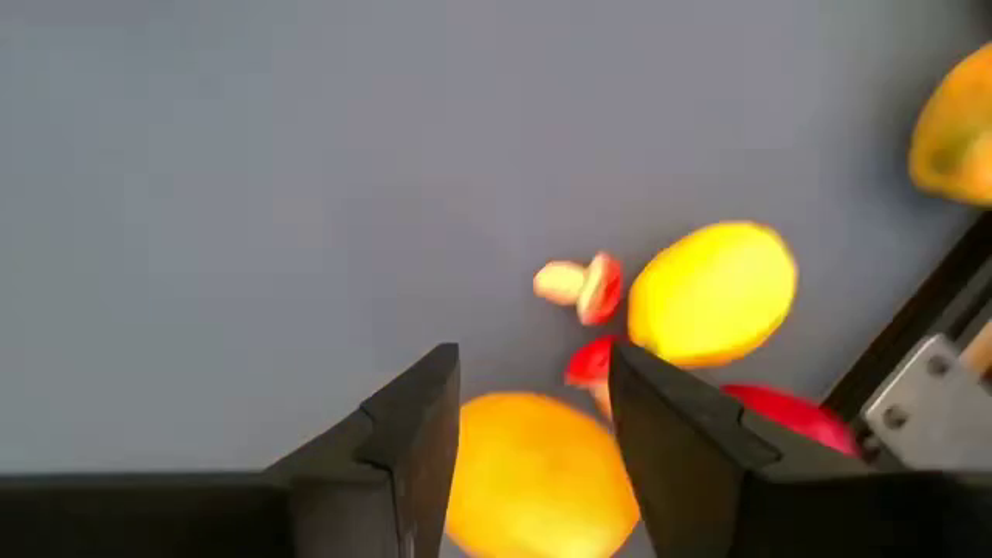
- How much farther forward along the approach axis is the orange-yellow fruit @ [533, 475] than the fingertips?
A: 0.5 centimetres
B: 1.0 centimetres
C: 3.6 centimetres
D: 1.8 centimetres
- C: 3.6 centimetres
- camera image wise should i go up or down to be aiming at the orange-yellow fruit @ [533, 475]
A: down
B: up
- A: down
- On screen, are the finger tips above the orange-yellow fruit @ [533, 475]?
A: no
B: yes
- B: yes
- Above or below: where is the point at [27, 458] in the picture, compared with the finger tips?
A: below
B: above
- A: below
